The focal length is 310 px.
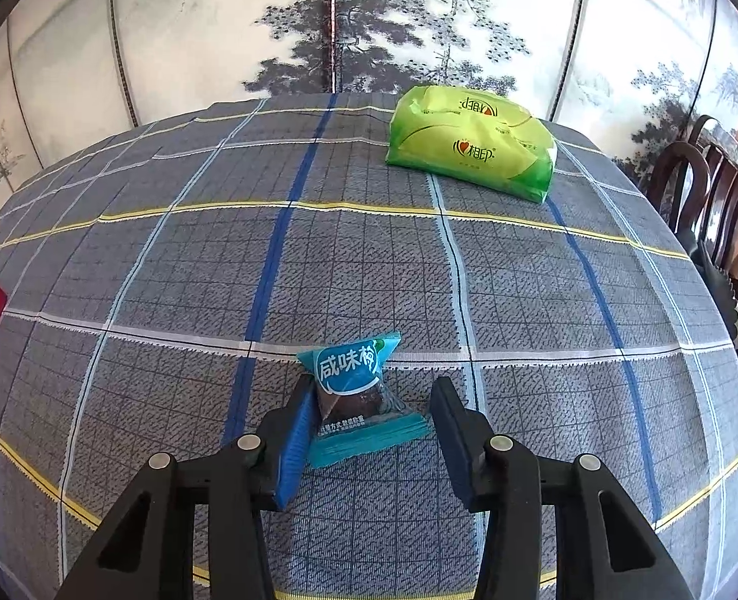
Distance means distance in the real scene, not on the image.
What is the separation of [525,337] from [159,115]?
799 mm

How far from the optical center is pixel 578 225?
209mm

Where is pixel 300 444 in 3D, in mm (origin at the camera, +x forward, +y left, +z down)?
(82, 20, 42)

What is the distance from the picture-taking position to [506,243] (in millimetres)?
188

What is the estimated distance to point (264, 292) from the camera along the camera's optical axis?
158mm

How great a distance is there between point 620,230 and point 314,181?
10.86 inches

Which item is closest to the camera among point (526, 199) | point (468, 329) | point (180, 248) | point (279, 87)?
point (468, 329)

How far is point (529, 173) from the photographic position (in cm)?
20.0

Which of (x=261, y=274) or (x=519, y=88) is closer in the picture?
(x=261, y=274)

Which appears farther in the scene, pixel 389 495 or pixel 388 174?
pixel 388 174

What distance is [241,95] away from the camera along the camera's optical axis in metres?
0.487

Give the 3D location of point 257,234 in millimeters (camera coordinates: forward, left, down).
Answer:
(185, 71, -42)

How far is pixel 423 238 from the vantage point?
0.185 metres

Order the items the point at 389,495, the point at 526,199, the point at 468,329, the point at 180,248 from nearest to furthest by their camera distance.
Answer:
the point at 389,495
the point at 468,329
the point at 180,248
the point at 526,199

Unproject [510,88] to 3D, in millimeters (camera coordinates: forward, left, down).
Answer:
(488, -294, -443)

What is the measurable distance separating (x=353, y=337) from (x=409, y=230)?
0.084 metres

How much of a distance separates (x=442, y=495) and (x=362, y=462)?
35 mm

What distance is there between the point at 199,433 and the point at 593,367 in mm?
199

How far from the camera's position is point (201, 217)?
197mm

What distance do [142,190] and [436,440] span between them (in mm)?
316

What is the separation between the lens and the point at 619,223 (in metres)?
0.221

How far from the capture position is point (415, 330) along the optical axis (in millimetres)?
147
